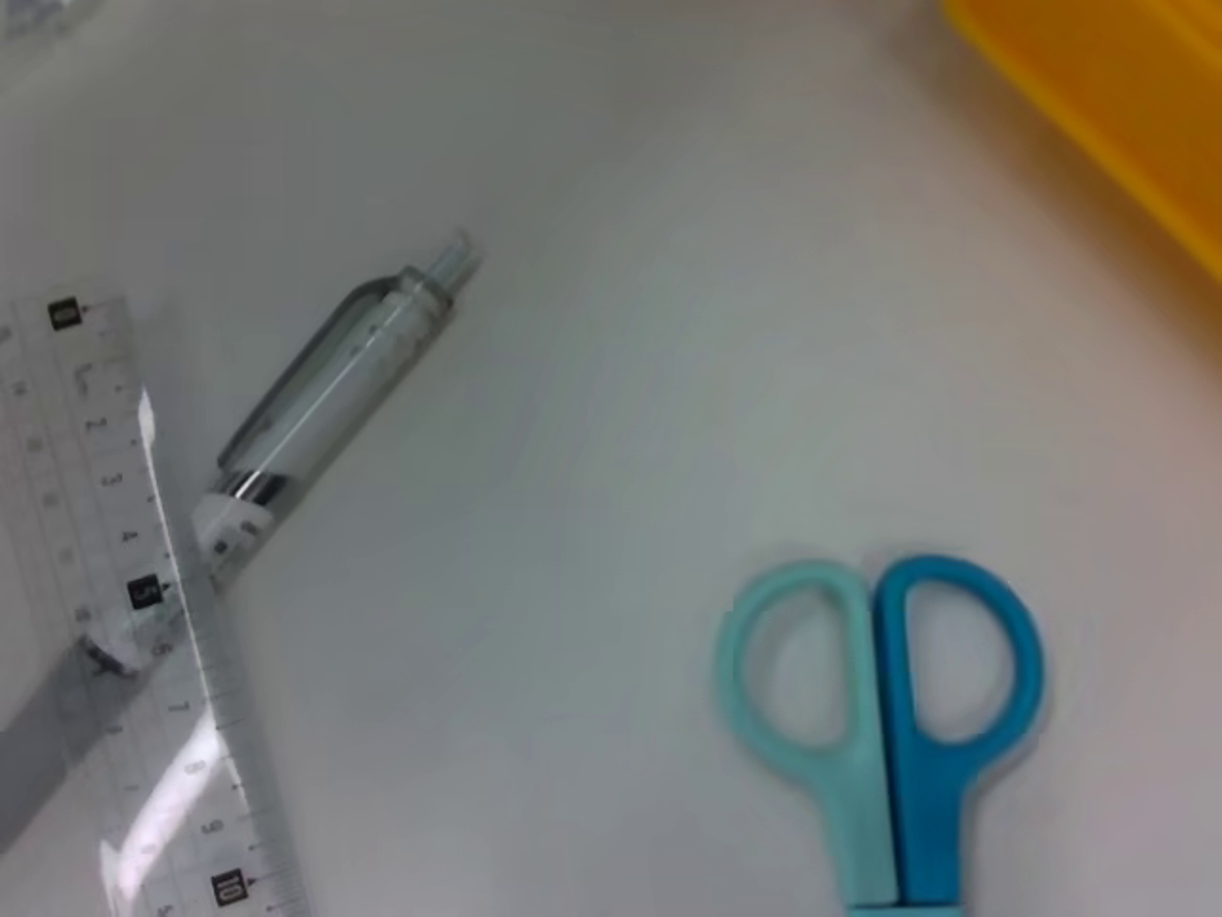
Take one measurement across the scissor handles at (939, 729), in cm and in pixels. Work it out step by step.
Real span: about 2.3 cm
Edges: (888, 734), (1031, 721)
Apparent span = sqrt((1031 - 888)^2 + (734 - 721)^2) = 144 px
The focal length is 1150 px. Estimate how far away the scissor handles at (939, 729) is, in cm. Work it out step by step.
Depth = focal length * real span / apparent span = 1150 * 2.3 / 144 = 18.4 cm
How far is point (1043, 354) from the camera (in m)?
0.20
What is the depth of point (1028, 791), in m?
0.19
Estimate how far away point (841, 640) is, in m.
0.19
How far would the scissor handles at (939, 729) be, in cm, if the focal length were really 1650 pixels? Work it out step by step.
Depth = focal length * real span / apparent span = 1650 * 2.3 / 144 = 26.4 cm
